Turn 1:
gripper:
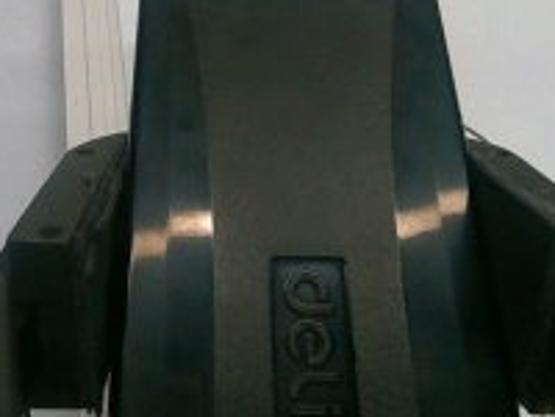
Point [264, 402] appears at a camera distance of 7.1 centimetres.
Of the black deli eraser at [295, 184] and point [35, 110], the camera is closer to the black deli eraser at [295, 184].
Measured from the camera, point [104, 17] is 17.8 centimetres away.
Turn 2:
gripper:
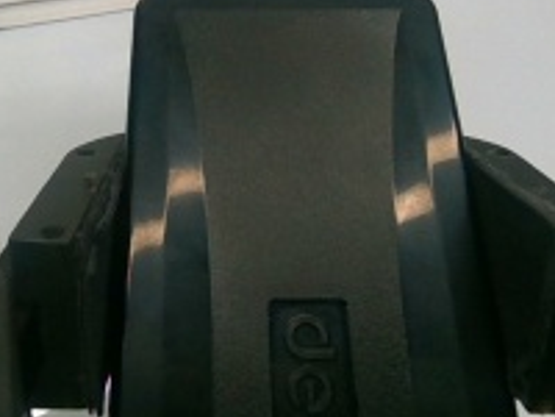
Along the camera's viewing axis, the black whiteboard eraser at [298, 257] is 7.9 centimetres out.
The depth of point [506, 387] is 7.8 centimetres.
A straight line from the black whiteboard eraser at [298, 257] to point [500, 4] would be 21.9 centimetres long.
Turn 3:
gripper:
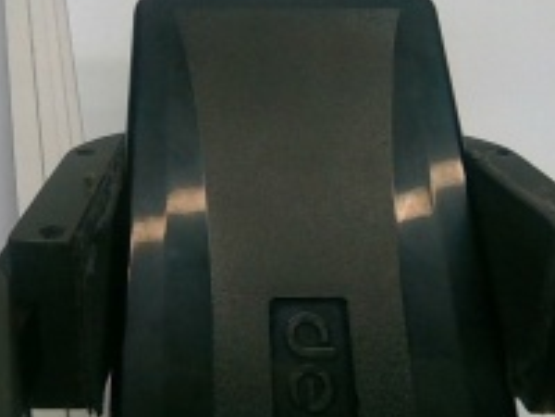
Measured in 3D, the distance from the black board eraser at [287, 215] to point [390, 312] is 1.8 centimetres.
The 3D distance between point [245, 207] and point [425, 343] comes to 2.8 centimetres.
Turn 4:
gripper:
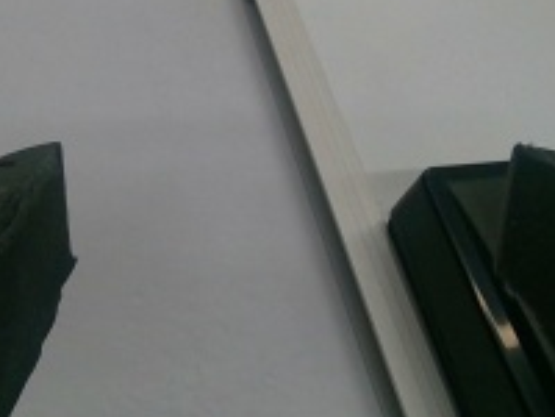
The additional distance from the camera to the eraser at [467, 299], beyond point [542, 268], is 7.4 centimetres.
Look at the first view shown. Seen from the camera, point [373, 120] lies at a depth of 8.9 centimetres.
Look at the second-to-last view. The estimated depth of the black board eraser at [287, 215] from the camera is 8.2 centimetres.
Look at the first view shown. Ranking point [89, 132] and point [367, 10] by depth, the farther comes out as point [89, 132].
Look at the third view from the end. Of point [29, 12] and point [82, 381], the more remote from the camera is point [29, 12].
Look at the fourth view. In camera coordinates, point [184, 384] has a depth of 16.8 centimetres.
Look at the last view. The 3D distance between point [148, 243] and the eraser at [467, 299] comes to 9.4 centimetres.
